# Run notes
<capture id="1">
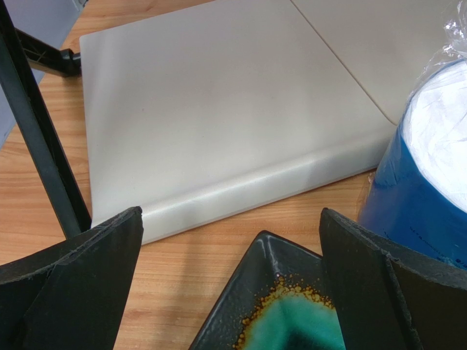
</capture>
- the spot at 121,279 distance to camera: 119 mm
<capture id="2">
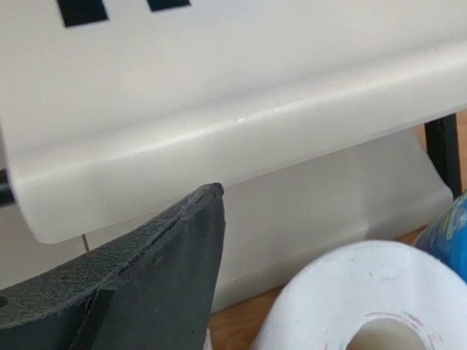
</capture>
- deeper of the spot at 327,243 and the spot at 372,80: the spot at 327,243
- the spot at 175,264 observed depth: 111 mm
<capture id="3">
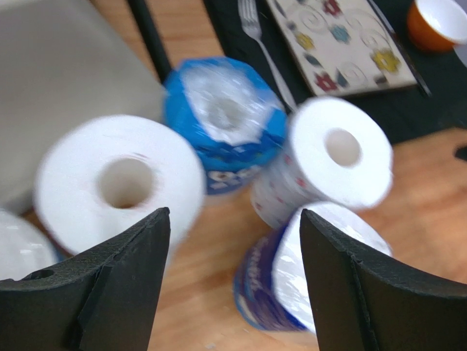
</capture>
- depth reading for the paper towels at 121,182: 221 mm
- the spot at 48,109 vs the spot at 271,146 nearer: the spot at 271,146
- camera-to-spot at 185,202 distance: 226 mm
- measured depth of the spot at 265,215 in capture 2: 364 mm
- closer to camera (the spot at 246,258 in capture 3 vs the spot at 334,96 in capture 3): the spot at 246,258 in capture 3
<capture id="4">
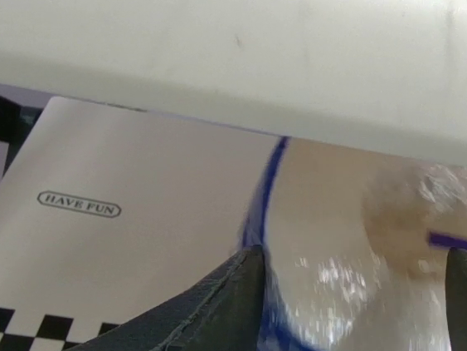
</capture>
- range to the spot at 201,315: 97 mm
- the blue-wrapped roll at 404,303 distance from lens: 137 mm
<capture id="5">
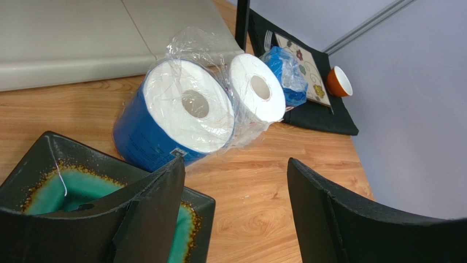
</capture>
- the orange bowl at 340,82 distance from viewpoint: 795 mm
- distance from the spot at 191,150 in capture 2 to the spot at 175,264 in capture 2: 54 mm
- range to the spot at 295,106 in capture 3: 433 mm
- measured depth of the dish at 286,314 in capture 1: 183 mm
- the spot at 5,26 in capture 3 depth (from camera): 344 mm
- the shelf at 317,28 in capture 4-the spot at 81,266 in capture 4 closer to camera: the shelf at 317,28 in capture 4
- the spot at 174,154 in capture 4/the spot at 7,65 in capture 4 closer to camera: the spot at 7,65 in capture 4
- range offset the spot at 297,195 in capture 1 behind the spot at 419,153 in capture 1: 111 mm
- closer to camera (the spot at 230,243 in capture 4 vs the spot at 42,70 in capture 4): the spot at 42,70 in capture 4
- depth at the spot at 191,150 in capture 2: 160 mm
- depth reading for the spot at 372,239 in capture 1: 104 mm
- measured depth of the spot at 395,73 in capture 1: 265 mm
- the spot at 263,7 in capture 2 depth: 179 mm
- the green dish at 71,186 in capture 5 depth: 229 mm
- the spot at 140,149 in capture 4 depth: 354 mm
